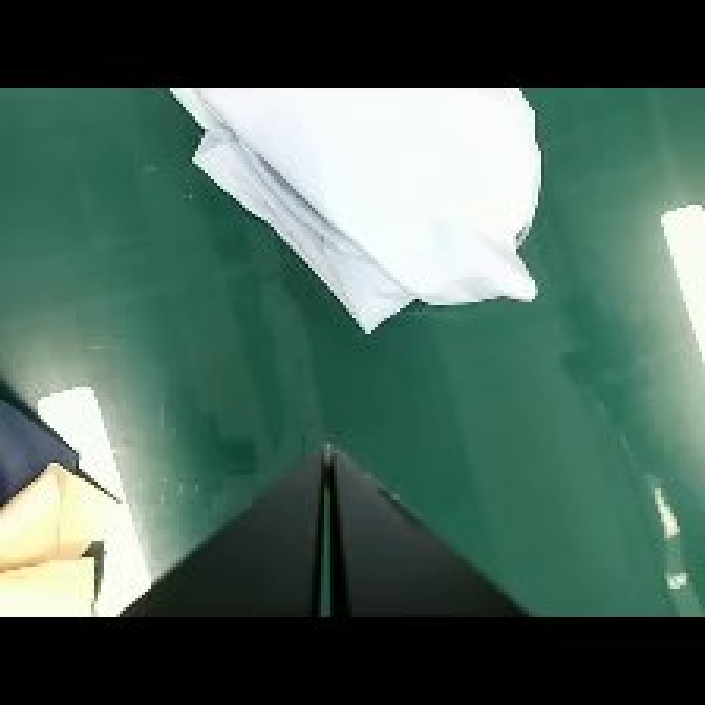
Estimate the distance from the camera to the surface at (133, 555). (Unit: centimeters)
Somewhere near 43.6 centimetres.

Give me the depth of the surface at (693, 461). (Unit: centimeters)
The camera is 50.8 centimetres from the surface at (693, 461).

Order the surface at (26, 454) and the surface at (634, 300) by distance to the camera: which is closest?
The nearer one is the surface at (26, 454).

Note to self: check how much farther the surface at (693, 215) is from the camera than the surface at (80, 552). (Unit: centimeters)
9.6 centimetres, approximately.

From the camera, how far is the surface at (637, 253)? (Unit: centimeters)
Around 51.6 centimetres.

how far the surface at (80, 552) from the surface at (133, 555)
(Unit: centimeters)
The distance is about 3.0 centimetres.

